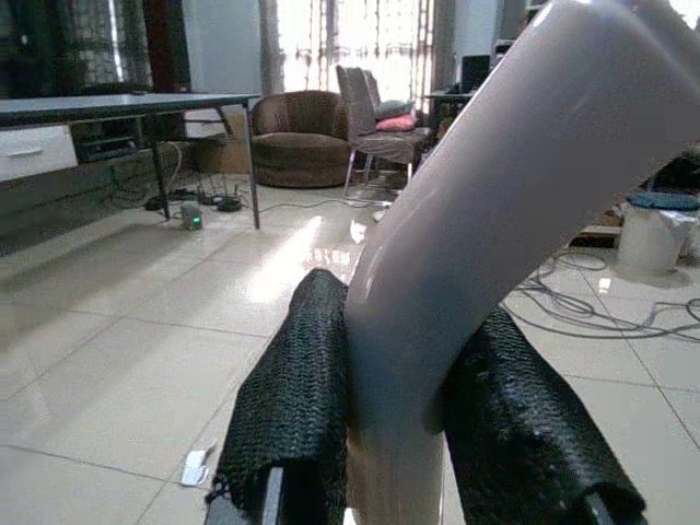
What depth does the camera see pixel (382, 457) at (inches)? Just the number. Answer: 3.3
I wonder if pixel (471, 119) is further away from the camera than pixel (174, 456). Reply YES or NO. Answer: NO
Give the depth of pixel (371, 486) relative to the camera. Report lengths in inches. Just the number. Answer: 3.5
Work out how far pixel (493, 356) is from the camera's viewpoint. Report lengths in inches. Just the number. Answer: 2.6
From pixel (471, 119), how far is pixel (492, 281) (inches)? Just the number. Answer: 1.0
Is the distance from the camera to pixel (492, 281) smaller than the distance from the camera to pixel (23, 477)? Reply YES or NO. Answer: YES
